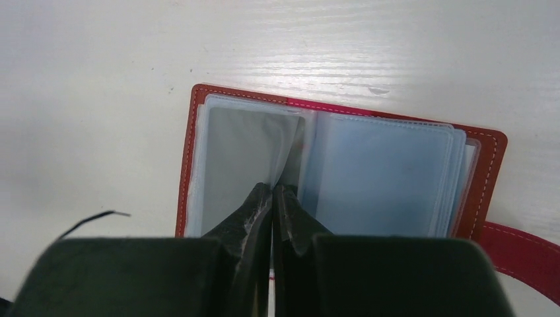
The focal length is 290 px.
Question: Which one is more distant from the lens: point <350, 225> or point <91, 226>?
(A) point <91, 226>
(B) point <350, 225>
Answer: (A) point <91, 226>

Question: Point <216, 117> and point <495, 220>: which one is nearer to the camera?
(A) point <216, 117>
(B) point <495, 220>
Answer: (B) point <495, 220>

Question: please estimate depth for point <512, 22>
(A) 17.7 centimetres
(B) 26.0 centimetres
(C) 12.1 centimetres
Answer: (C) 12.1 centimetres

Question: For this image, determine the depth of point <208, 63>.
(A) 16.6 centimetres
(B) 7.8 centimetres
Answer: (A) 16.6 centimetres

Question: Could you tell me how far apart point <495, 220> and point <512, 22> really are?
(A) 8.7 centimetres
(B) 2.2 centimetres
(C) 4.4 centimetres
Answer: (A) 8.7 centimetres

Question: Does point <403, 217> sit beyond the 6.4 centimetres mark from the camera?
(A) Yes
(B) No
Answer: (A) Yes

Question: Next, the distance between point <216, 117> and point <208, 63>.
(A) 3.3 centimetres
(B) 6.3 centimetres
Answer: (A) 3.3 centimetres

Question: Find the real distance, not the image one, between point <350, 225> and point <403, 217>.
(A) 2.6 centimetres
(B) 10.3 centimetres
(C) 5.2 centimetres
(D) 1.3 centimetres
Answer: (A) 2.6 centimetres

